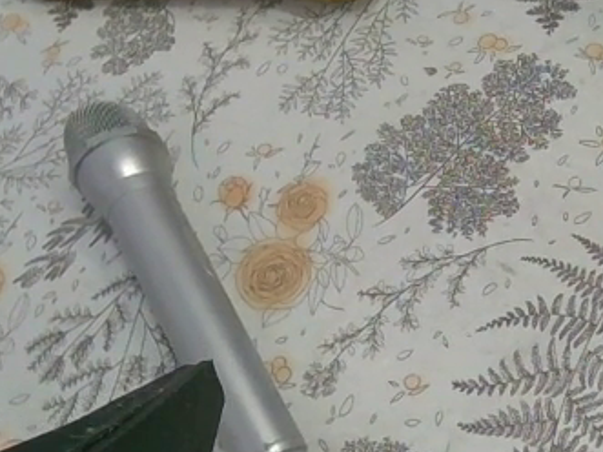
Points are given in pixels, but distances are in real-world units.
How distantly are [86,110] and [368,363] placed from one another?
196mm

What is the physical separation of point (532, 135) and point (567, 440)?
0.162 meters

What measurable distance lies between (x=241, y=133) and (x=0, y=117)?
0.494 ft

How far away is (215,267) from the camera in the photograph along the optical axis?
416 mm

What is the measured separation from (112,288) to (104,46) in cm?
16.6

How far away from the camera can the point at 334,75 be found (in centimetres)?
45.7

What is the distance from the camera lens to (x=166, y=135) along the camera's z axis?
1.532 ft

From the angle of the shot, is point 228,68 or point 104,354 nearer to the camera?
point 104,354

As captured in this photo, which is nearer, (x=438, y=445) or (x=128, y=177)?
(x=438, y=445)

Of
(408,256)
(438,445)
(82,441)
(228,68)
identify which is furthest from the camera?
(228,68)

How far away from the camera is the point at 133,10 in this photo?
522 mm

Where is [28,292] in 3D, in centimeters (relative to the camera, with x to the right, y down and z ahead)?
(-13.9, 3.6, 44.0)

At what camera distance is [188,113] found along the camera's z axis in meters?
0.471

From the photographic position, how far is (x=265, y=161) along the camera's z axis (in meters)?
0.440

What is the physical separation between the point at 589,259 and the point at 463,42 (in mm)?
153

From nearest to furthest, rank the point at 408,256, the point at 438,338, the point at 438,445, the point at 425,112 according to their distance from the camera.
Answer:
the point at 438,445
the point at 438,338
the point at 408,256
the point at 425,112

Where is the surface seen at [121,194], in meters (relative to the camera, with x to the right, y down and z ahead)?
(-0.084, -0.015, 0.404)

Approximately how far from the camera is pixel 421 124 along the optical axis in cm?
42.5

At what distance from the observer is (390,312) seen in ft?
1.239

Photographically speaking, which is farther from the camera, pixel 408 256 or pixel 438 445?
pixel 408 256

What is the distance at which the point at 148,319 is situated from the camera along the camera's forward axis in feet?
1.352

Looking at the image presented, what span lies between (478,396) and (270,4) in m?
0.276

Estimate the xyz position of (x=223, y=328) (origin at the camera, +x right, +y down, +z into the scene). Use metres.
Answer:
(-0.034, 0.047, 0.366)
